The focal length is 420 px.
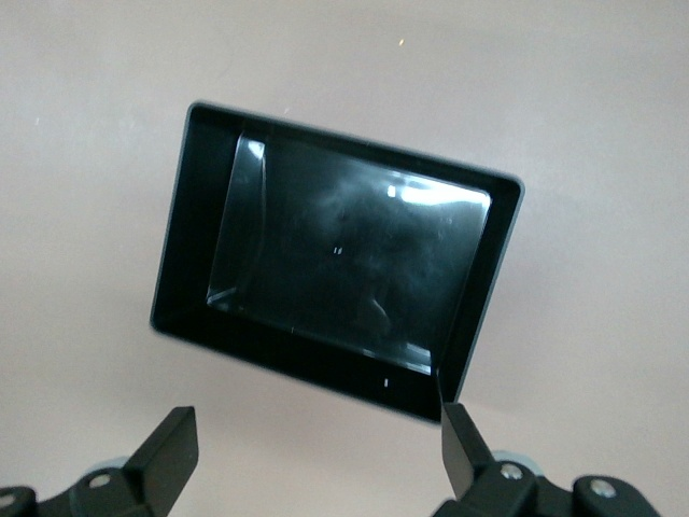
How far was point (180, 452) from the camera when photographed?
0.134 m

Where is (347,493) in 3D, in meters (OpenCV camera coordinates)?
(0.000, 0.301, 0.533)

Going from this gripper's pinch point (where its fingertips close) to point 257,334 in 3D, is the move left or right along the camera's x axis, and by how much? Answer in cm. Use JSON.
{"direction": "left", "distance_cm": 9.4}

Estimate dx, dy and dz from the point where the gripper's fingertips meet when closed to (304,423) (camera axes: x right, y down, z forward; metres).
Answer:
(-0.044, 0.150, 0.368)

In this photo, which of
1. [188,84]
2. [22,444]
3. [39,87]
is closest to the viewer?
[188,84]

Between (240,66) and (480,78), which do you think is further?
(240,66)

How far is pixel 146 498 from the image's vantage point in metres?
0.113

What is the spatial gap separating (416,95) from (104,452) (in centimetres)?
63.8

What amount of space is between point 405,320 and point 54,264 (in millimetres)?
483

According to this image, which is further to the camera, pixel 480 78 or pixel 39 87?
pixel 39 87

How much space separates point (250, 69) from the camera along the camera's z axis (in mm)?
482

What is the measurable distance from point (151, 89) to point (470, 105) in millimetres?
382

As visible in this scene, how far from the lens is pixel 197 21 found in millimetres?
485

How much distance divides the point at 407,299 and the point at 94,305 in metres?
0.425

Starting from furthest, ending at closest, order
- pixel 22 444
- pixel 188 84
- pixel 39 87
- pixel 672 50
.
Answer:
pixel 22 444
pixel 39 87
pixel 188 84
pixel 672 50

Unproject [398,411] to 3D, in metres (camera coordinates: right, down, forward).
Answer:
(0.049, 0.146, 0.399)

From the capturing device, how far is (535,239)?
452 millimetres

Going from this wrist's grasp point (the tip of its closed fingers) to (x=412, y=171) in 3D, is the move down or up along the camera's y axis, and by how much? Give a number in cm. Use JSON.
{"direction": "up", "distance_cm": 15.8}

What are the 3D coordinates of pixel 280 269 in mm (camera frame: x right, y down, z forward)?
(-81, 12, 508)

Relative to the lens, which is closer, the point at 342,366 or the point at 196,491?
the point at 342,366

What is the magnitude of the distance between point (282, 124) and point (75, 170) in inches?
12.54

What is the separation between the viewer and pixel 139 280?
0.548 metres

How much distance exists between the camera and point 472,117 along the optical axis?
0.446 meters

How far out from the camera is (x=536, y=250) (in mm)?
453

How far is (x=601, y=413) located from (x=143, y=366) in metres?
0.571

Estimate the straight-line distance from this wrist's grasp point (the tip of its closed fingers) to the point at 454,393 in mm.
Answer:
273

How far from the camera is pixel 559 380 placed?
46.6cm
